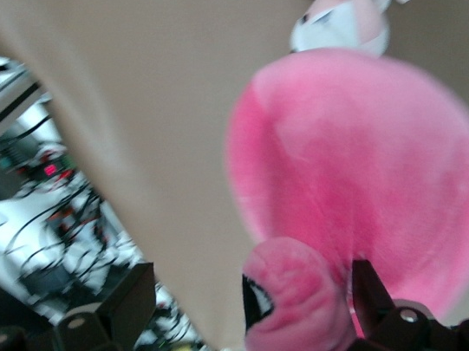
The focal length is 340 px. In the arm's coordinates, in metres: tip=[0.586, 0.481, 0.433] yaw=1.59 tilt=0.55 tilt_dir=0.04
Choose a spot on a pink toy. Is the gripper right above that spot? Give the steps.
Pink toy: at (359, 159)
Going straight down, the gripper lands at: (253, 266)
Error right in the image ≈ 0.055 m
Error up in the image ≈ 0.036 m
Image right, in the arm's axes = (cos(yaw), sin(yaw)) = (cos(1.59), sin(1.59)) = (-0.019, 1.000)
Image up, in the arm's axes = (-sin(yaw), cos(yaw)) = (-1.000, -0.019)
Move = error right × image right + error up × image up = 0.055 × (-0.019, 1.000) + 0.036 × (-1.000, -0.019) = (-0.037, 0.054) m
Goal = tip + move = (0.586, 0.481) + (-0.037, 0.054) = (0.549, 0.535) m
Distance to move = √((-0.037)² + 0.054²) = 0.065 m
Lined up (within 0.02 m)? 0.065 ≥ 0.02, so no
